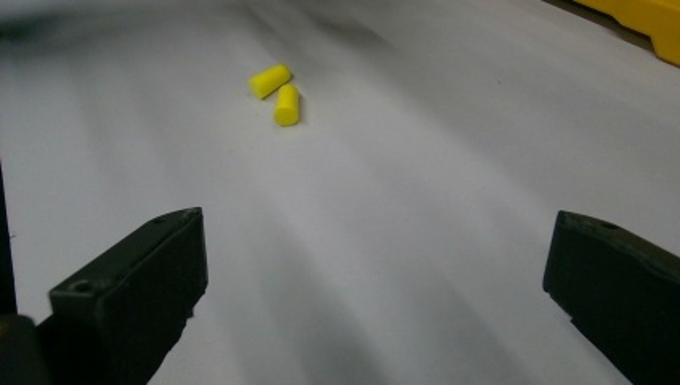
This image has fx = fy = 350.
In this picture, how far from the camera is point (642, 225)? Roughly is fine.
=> 13 cm, roughly.
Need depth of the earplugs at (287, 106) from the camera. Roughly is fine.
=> The depth is 18 cm.
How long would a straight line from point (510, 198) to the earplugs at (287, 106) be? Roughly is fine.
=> Just about 11 cm.
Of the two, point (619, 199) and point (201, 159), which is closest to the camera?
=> Point (619, 199), by the look of it.
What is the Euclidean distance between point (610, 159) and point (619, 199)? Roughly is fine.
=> I get 2 cm.
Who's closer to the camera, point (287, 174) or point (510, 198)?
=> I'd say point (510, 198).
